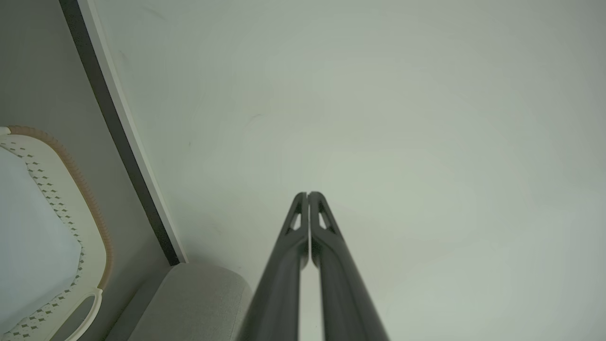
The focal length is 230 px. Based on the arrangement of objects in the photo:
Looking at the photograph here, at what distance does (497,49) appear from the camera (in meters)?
0.46

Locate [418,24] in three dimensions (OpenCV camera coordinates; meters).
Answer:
(0.226, -0.307, 0.446)

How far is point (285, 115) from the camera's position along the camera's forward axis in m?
0.54

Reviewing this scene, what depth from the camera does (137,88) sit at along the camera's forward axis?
1.696 ft

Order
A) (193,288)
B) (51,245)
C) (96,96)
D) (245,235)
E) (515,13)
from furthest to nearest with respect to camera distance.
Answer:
1. (245,235)
2. (193,288)
3. (96,96)
4. (515,13)
5. (51,245)

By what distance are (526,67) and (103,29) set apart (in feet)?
2.94

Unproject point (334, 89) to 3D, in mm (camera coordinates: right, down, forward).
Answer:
(67, -202, 512)

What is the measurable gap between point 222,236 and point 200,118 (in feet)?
1.25

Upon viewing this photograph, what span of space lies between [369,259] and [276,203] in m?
0.38

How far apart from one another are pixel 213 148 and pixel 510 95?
2.326 ft

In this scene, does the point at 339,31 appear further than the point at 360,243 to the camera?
No

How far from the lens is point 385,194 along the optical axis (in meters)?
0.65

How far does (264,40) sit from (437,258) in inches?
32.15

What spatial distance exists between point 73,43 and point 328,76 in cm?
54.9

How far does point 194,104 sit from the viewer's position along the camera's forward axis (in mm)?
535

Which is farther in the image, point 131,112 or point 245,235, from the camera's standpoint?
point 245,235

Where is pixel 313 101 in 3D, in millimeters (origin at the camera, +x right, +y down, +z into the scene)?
(22, -181, 526)

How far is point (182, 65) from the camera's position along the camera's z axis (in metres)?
0.49

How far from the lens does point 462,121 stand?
539mm

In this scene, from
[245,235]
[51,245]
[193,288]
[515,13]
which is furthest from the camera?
[245,235]

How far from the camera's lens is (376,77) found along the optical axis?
49.9 centimetres

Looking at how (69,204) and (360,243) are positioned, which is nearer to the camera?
(69,204)

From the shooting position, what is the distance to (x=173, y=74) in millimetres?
500
